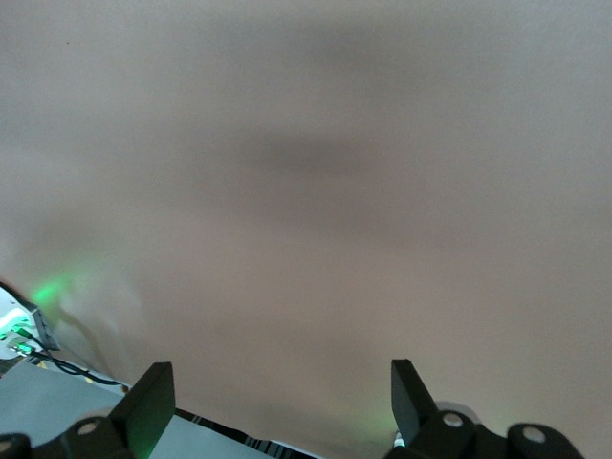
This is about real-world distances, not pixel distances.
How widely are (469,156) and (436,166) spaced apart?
0.033 meters

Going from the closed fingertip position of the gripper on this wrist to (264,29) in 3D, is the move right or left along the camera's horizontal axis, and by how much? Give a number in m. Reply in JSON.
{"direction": "left", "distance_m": 0.034}

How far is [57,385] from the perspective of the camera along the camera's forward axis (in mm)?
958

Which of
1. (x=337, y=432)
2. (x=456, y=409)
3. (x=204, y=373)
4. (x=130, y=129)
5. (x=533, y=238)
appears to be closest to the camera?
(x=533, y=238)

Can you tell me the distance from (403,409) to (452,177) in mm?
301

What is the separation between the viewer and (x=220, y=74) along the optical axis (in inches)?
16.25

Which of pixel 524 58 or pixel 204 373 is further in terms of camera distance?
pixel 204 373

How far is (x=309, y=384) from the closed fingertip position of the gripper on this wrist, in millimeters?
534

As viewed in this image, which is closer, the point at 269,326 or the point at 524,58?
the point at 524,58

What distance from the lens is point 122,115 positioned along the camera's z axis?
0.490 metres

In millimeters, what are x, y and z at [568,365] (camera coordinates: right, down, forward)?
(319, 165, 449)

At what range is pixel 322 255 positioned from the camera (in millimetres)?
494

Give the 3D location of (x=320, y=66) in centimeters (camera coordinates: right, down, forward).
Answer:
(1.3, -16.6, 37.2)

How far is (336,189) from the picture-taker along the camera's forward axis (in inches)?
17.18

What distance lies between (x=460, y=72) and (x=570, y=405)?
45.0cm

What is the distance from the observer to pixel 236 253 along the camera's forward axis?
1.796 feet

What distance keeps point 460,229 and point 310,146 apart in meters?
0.191

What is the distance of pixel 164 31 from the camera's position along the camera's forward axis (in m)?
0.411

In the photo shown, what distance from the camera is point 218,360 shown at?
0.715 metres

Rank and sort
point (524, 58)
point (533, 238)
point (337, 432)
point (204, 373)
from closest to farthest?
point (524, 58) < point (533, 238) < point (337, 432) < point (204, 373)

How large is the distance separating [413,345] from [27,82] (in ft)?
2.175

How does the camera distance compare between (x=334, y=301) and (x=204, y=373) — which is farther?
(x=204, y=373)

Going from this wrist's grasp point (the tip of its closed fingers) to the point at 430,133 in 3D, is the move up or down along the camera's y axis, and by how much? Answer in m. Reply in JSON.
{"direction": "up", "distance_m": 0.157}

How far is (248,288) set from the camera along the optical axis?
22.74 inches

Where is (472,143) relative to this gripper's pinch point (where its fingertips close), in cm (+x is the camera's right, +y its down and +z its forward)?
(17.1, -14.5, 19.6)

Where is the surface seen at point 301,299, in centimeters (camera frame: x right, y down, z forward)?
(-1.0, 10.2, 54.9)
